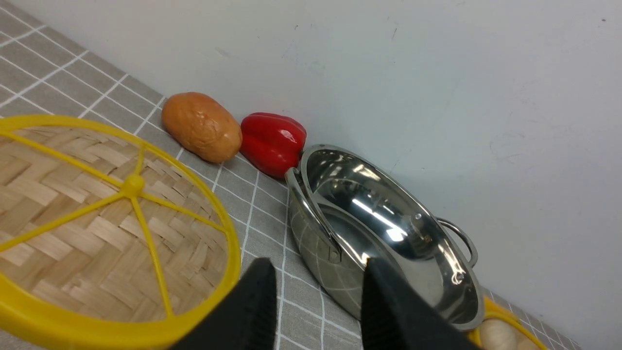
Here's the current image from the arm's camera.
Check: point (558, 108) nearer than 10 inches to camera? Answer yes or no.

No

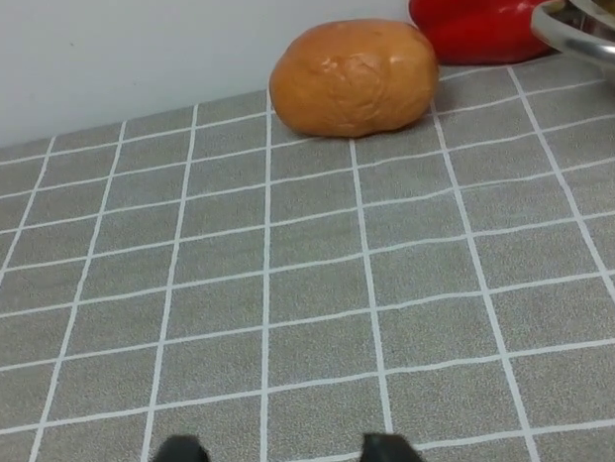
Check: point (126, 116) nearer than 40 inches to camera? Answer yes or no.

Yes

